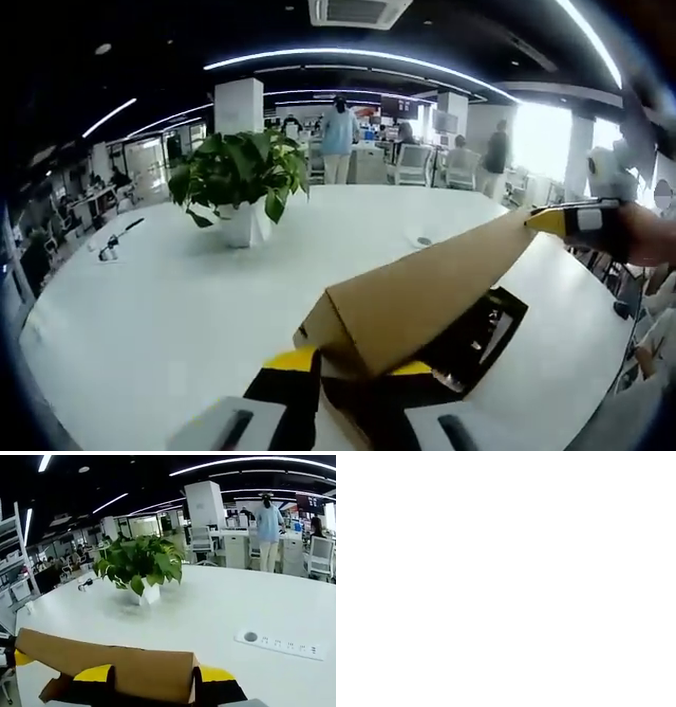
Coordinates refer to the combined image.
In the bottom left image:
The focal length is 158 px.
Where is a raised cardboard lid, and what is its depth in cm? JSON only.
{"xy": [147, 674], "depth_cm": 10.5}
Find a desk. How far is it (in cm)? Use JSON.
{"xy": [228, 608], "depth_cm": 52.6}
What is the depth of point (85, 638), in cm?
53.9
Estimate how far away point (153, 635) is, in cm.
48.6
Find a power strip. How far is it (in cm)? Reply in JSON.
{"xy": [279, 644], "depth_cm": 31.1}
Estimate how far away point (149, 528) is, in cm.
592.3
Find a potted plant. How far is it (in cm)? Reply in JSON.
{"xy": [138, 568], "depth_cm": 57.0}
